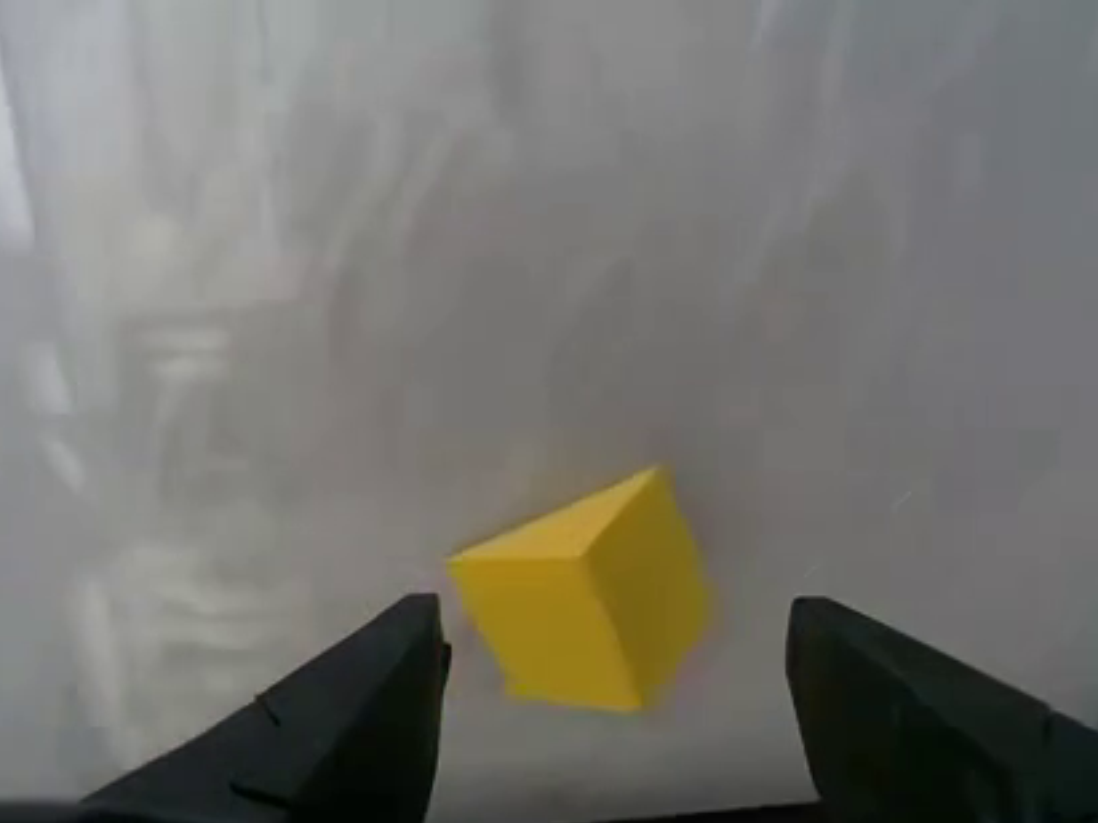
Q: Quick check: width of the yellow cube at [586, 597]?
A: roughly 1.5 inches
